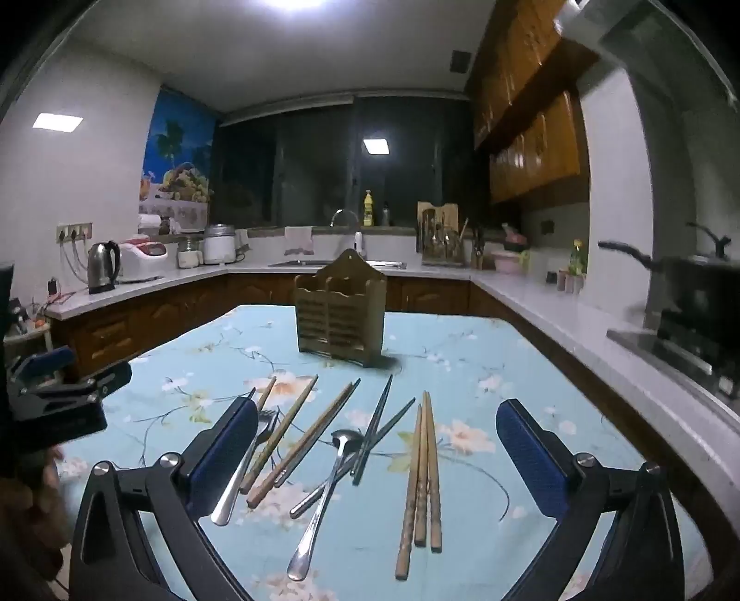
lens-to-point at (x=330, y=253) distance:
2.02 m
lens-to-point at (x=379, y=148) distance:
1.96 m
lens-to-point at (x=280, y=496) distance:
0.19 m
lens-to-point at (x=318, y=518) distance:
0.17 m
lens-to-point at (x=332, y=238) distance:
2.00 m
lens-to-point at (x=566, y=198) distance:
1.10 m
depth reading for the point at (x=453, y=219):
1.78 m
